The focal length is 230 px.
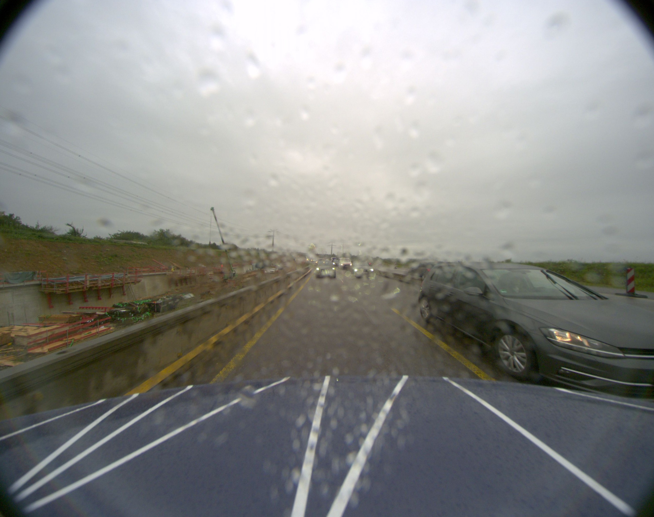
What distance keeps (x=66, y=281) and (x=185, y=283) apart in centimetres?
2589

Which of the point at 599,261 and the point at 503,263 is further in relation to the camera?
the point at 503,263

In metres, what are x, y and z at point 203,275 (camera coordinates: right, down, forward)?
(-30.44, 3.61, 56.22)

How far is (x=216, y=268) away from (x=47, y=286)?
4485cm

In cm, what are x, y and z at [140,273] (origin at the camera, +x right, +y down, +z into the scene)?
(-3234, 211, 3959)

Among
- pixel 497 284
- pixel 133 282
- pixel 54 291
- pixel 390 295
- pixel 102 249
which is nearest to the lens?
pixel 497 284

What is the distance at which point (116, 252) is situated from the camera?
147 ft

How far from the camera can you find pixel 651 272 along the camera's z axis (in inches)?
609

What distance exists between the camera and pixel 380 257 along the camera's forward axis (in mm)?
51468

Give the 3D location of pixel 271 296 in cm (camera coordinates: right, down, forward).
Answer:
(-207, 129, 830)

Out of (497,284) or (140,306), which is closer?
(497,284)

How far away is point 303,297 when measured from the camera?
1004cm

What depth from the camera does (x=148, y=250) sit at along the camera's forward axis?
54.0 m

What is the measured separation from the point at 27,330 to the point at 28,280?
9.08 metres

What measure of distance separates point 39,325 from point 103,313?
179 inches

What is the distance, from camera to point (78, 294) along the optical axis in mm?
30004

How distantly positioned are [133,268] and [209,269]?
63.7 ft

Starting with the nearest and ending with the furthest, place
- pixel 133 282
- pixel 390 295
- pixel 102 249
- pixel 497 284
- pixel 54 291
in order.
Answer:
pixel 497 284 < pixel 390 295 < pixel 54 291 < pixel 133 282 < pixel 102 249

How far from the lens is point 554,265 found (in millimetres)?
22408

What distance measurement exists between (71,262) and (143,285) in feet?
30.5

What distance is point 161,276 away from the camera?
45.0m

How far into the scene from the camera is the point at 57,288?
86.5 feet
